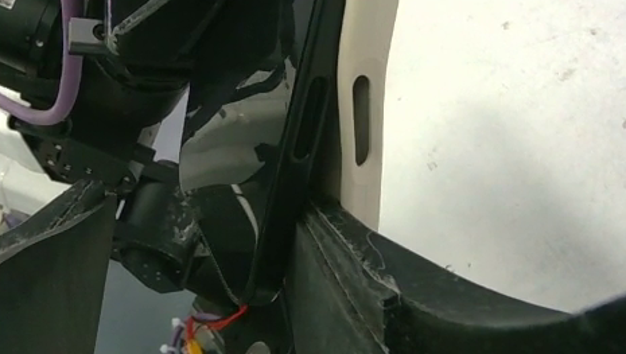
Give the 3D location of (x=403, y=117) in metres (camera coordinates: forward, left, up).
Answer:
(0.489, -0.071, 0.049)

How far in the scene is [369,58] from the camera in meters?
0.12

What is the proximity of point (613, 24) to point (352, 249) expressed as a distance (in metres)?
0.35

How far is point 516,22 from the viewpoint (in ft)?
1.48

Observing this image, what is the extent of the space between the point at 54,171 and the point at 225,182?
0.21 meters

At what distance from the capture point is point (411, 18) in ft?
1.81

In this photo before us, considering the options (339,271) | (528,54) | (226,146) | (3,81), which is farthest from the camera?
(528,54)

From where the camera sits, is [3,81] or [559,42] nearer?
[3,81]

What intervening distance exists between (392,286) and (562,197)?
0.30 meters

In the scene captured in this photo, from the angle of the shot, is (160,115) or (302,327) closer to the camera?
(302,327)

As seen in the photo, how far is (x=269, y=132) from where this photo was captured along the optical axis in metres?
0.13

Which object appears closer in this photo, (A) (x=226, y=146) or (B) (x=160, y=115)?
(A) (x=226, y=146)

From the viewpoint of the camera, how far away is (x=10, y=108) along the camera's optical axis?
28.5cm

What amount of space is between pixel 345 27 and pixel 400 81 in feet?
1.36

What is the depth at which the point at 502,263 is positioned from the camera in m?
0.36

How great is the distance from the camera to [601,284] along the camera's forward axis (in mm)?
319

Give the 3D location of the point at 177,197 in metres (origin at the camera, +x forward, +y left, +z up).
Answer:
(0.435, 0.103, -0.015)

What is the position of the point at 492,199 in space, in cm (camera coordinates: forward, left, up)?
(38.9, -10.8, -1.3)

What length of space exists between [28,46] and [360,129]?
0.602ft

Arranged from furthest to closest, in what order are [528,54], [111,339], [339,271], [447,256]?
1. [111,339]
2. [528,54]
3. [447,256]
4. [339,271]

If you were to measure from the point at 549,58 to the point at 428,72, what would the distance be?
10.5 centimetres

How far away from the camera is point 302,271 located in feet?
0.42

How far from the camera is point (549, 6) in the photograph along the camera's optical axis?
0.43 m
